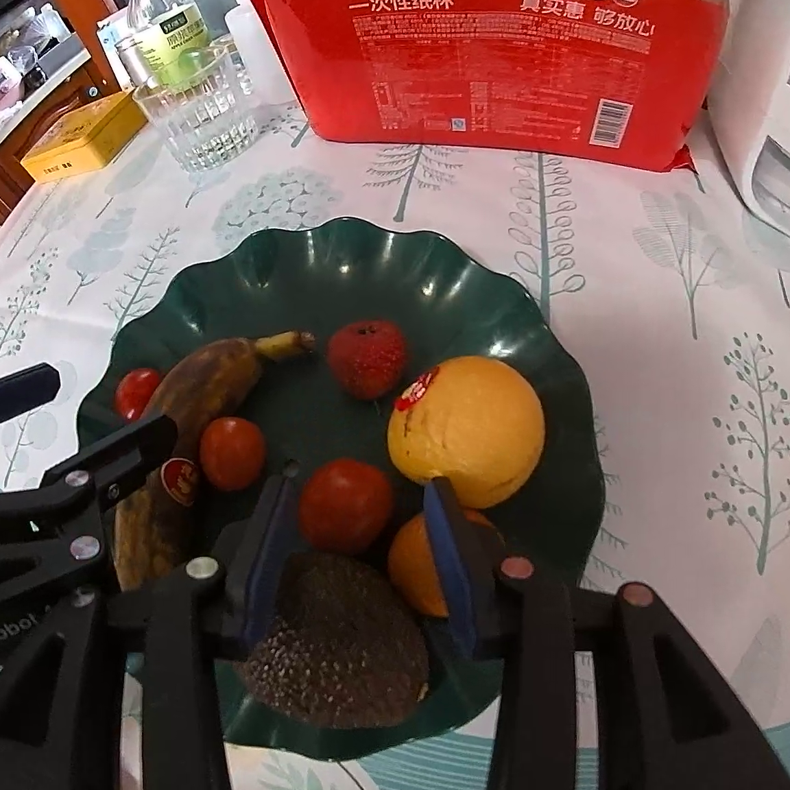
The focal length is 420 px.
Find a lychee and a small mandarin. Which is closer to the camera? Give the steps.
Lychee: pixel (365, 348), depth: about 16.5 cm
Small mandarin: pixel (413, 566), depth: about 12.6 cm
Depths: 12.6 < 16.5
Closer to the camera: small mandarin
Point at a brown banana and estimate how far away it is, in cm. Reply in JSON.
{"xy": [204, 387], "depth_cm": 17.2}
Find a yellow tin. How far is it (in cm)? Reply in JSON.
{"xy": [81, 137], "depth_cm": 32.0}
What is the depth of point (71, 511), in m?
0.084
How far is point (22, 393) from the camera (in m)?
0.144
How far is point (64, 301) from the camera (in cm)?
27.3
